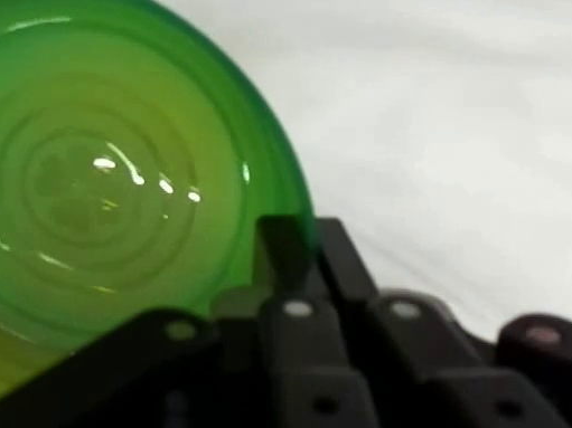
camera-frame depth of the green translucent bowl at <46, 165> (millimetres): 193
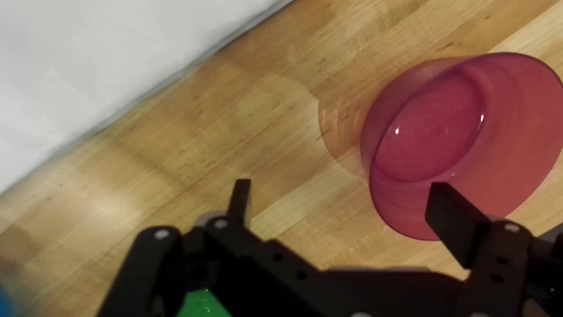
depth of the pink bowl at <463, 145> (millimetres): 245
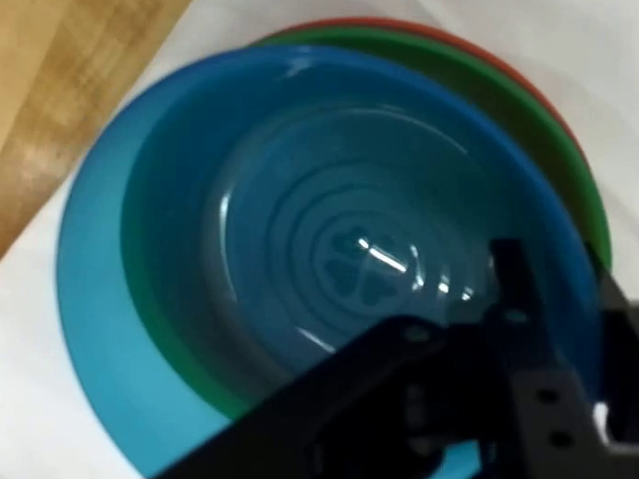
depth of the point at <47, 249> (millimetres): 268
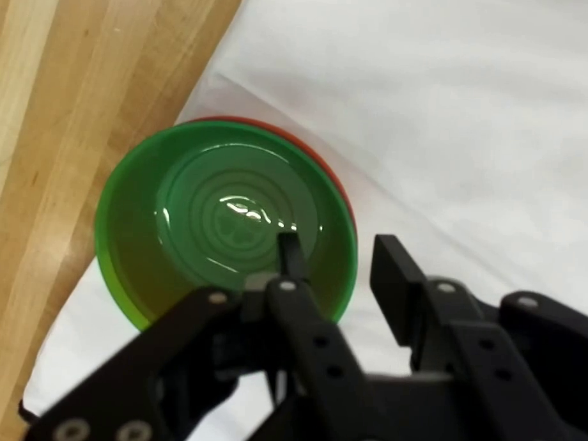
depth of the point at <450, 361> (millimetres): 103
